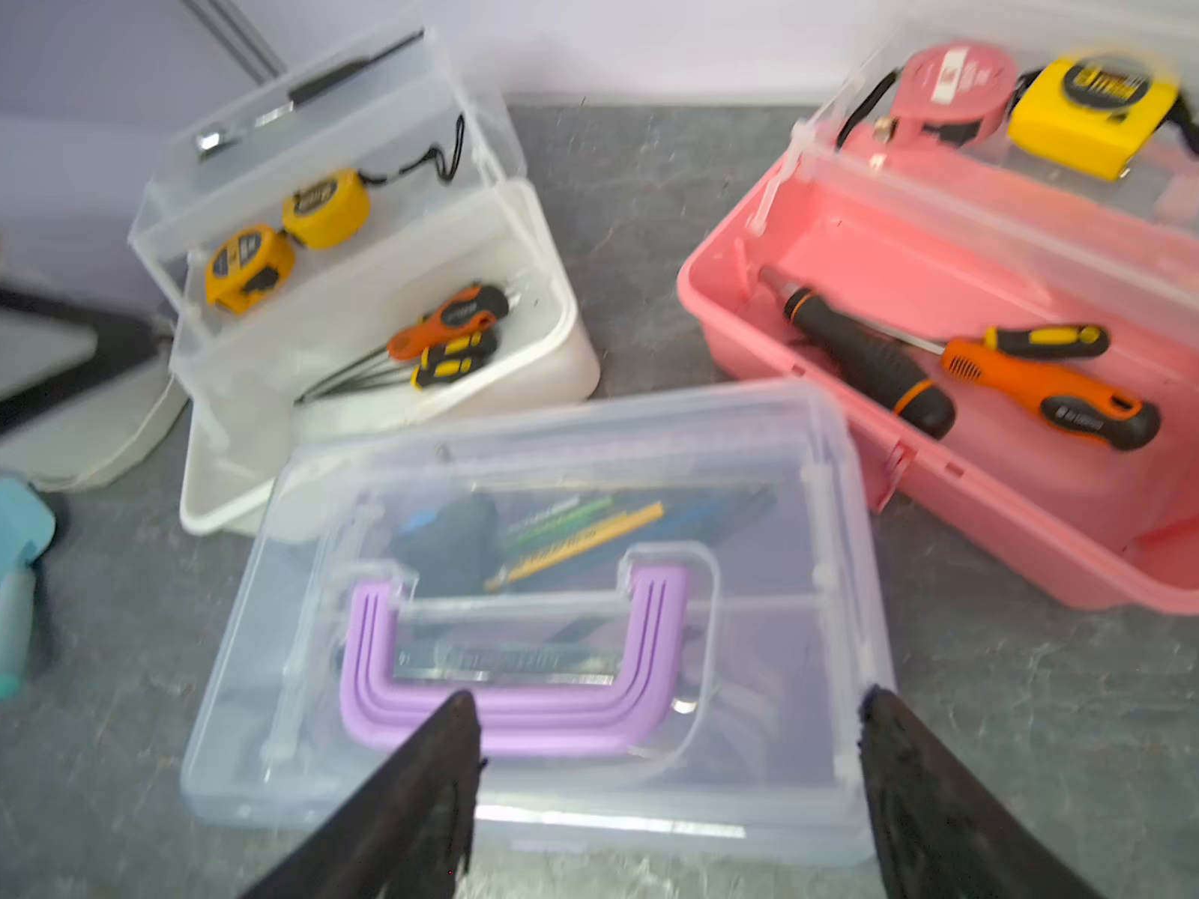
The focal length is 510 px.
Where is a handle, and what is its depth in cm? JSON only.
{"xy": [1084, 407], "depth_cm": 25.5}
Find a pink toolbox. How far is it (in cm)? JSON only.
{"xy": [1114, 526], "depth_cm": 25.6}
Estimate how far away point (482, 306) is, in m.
0.383
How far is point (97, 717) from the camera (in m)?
0.355
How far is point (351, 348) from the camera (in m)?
0.407
